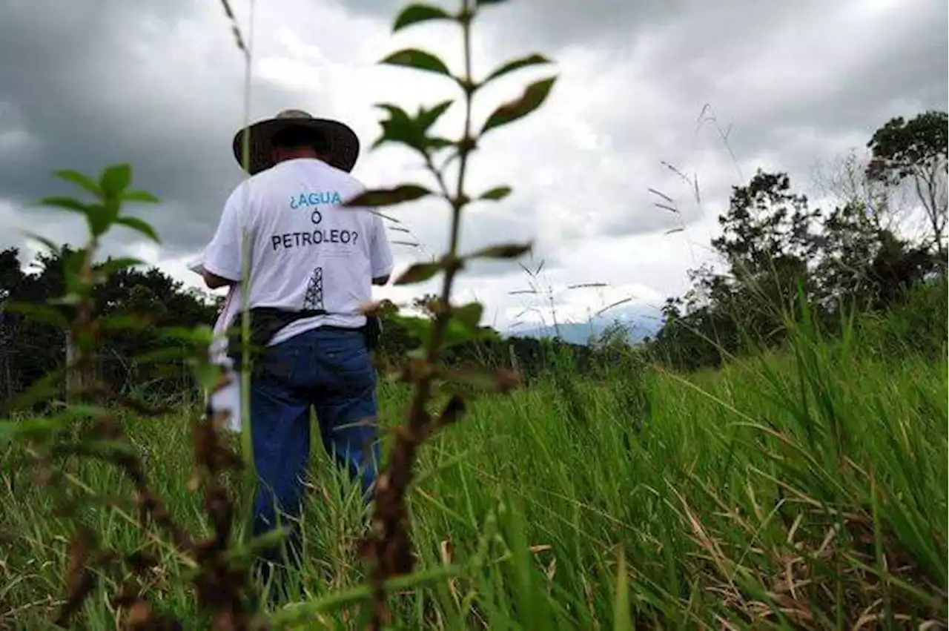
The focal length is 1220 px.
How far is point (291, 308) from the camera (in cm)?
375.8
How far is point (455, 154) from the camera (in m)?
1.651
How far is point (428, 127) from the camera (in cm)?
164.6
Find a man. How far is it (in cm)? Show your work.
Pixel: (316, 285)
Edges: (297, 110), (297, 562)
Apparent size = 562 - 110 = 452 px
Real size ≈ 139.9 cm
Depth = focal length × real size / apparent size = 1220 × 139.9 / 452 = 377.6 cm
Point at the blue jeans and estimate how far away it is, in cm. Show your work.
Pixel: (288, 423)
Edges: (266, 572), (338, 329)
Apparent size = √((338 - 266)² + (572 - 329)²) = 253 px
Real size ≈ 77.6 cm
Depth = focal length × real size / apparent size = 1220 × 77.6 / 253 = 374.2 cm
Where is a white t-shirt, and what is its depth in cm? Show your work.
Pixel: (302, 244)
Edges: (230, 194), (371, 291)
Apparent size = √((371 - 230)² + (291 - 194)²) = 171 px
Real size ≈ 52.9 cm
Depth = focal length × real size / apparent size = 1220 × 52.9 / 171 = 377.4 cm
